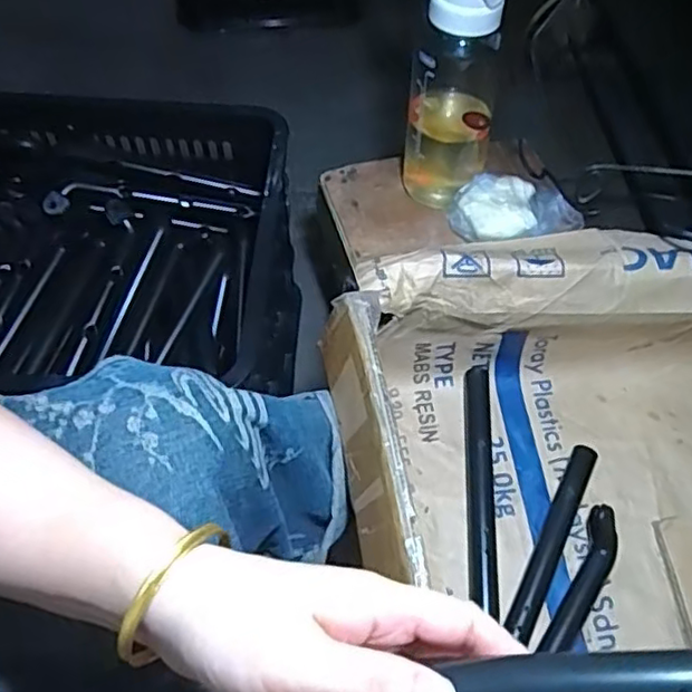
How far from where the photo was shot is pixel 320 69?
51.37 inches

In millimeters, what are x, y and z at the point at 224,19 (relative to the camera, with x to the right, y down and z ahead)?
(-227, -617, 1315)

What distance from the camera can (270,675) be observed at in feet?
0.84

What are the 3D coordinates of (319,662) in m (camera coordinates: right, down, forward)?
(-0.009, 0.114, 0.257)

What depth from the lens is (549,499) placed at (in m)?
0.60

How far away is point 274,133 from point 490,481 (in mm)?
425

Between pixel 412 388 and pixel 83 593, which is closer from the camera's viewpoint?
pixel 83 593

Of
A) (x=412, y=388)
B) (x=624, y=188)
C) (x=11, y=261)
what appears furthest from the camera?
(x=624, y=188)

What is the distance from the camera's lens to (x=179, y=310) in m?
0.74

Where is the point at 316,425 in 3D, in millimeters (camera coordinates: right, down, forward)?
(-20, 57, 510)

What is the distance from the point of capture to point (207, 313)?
2.480ft

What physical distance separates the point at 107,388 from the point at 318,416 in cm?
17.4

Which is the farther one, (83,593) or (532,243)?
(532,243)

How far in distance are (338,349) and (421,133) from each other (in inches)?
10.87

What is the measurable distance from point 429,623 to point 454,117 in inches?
22.45

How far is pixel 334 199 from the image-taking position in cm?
77.4

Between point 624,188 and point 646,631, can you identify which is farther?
point 624,188

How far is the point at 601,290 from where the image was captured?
561 millimetres

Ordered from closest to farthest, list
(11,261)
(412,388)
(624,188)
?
(412,388) → (11,261) → (624,188)

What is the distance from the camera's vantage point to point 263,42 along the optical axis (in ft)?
4.29

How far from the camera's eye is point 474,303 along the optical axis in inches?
22.59

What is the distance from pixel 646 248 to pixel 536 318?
0.11 m

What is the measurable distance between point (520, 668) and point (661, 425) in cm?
43.8
